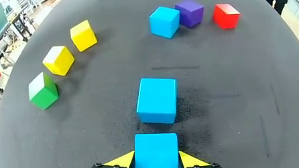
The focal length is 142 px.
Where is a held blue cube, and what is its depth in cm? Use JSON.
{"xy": [157, 153], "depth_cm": 9.4}
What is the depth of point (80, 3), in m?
0.258
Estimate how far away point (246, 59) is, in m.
0.159
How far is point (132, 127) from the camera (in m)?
0.130
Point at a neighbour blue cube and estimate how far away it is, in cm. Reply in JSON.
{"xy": [157, 99], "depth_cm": 10.8}
